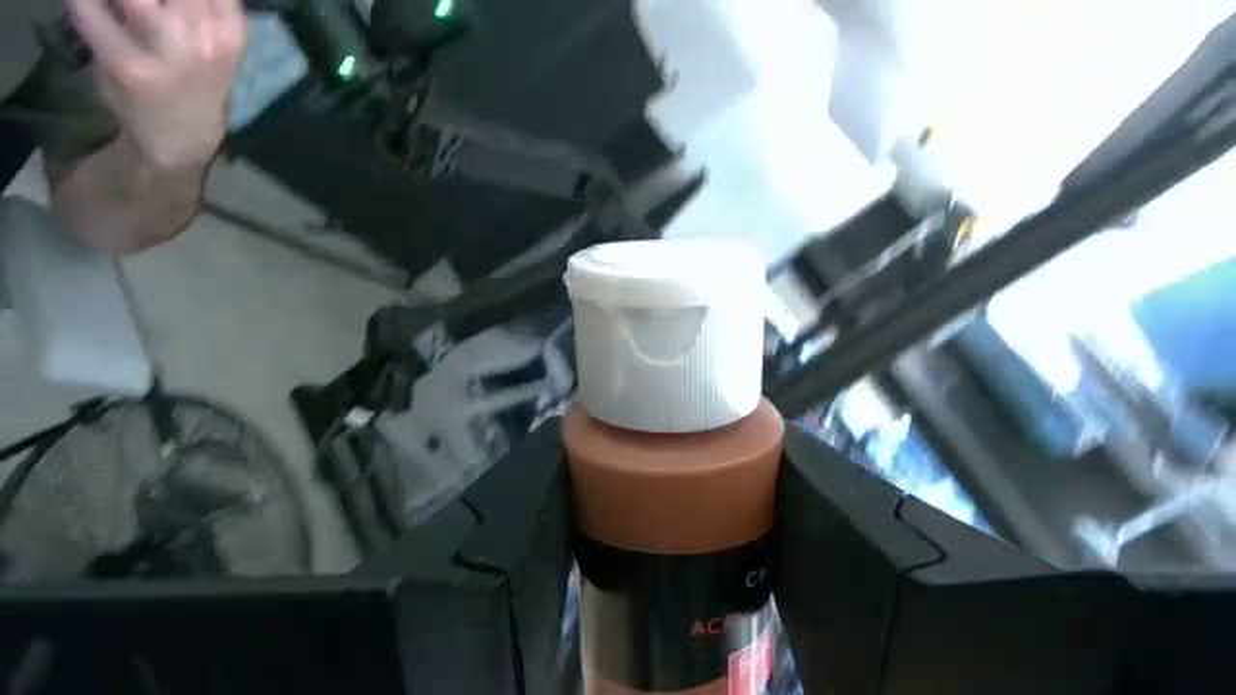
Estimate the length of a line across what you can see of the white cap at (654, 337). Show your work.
Real span ≈ 2.7 cm
Endpoints: (574, 340), (763, 333)
Span in pixels = √((763 - 574)² + (340 - 333)²) = 189 px
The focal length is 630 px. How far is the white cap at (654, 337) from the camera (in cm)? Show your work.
Depth = focal length · real span / span in pixels = 630 · 2.7 / 189 = 9.0 cm
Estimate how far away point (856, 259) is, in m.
3.547
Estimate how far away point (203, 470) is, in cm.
97.8
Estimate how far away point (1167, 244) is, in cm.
197.6
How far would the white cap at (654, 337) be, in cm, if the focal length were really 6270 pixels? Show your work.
Depth = focal length · real span / span in pixels = 6270 · 2.7 / 189 = 89.6 cm
